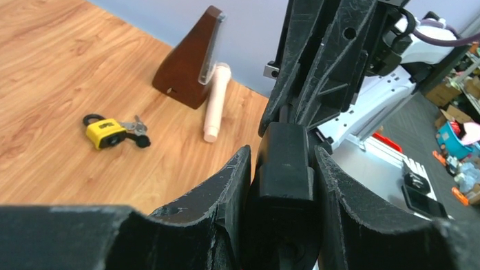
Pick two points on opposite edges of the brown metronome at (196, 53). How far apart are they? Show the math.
Actual size ≈ 20.6 cm
Endpoints: (174, 99), (219, 9)
Size in the image = √((219 − 174)² + (99 − 9)²) = 101 px
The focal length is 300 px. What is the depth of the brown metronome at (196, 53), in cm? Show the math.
Depth = focal length × actual size ÷ size in the image = 300 × 20.6 ÷ 101 = 61.2 cm
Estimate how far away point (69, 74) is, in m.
0.524
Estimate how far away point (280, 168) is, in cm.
10.8
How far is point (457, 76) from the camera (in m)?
4.737
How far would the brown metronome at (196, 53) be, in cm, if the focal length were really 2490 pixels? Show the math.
Depth = focal length × actual size ÷ size in the image = 2490 × 20.6 ÷ 101 = 507.9 cm
